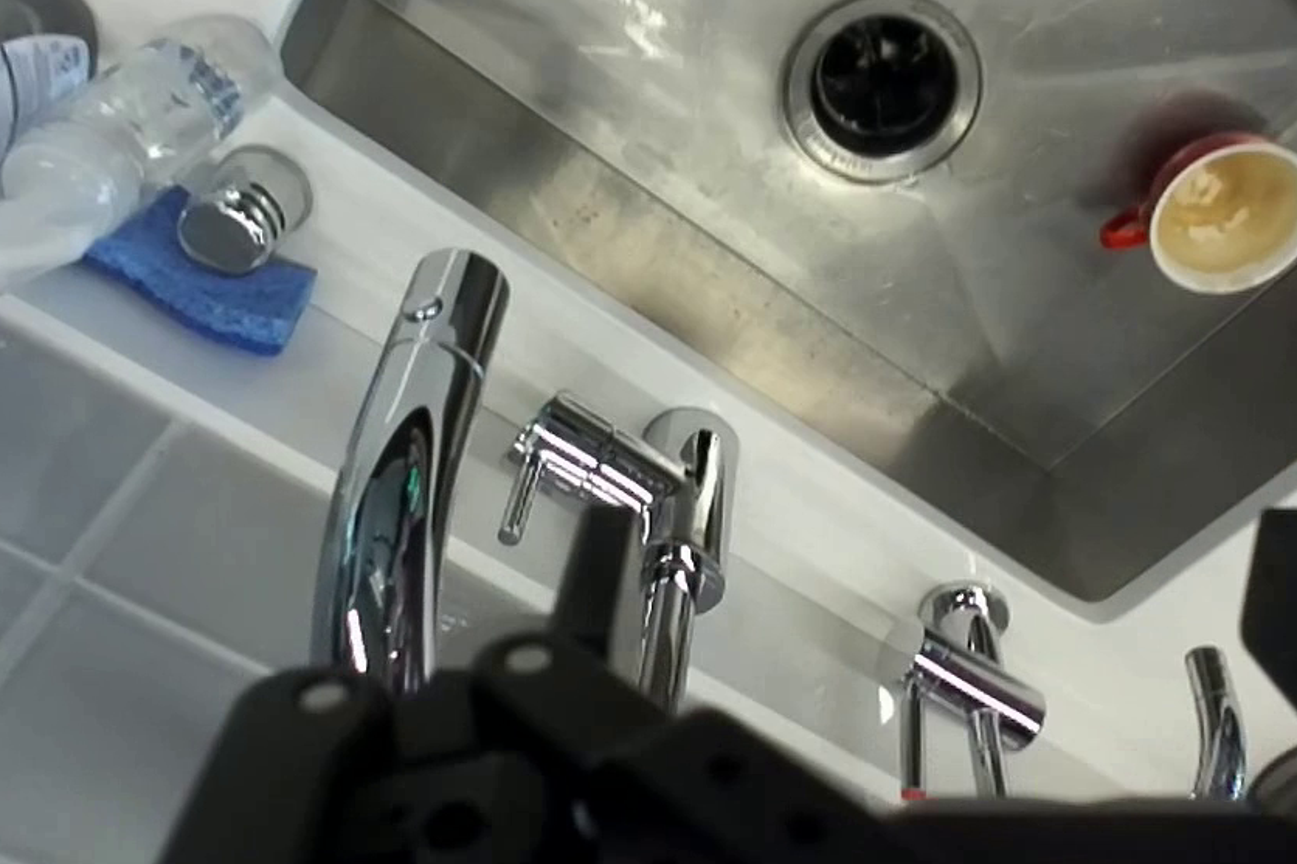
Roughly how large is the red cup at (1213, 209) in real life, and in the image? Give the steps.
Physical span ≈ 9.7 cm
Endpoints: (1166, 164), (1282, 274)
Apparent span = sqrt((1282 - 1166)^2 + (274 - 164)^2) = 160 px
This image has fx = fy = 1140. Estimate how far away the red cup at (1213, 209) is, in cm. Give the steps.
Distance from the camera = focal length * physical span / apparent span = 1140 * 9.7 / 160 = 69.1 cm
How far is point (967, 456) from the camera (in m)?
0.777
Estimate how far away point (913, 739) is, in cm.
57.7
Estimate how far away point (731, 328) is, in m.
0.669
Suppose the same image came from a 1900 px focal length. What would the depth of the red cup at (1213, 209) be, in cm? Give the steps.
Distance from the camera = focal length * physical span / apparent span = 1900 * 9.7 / 160 = 115.2 cm
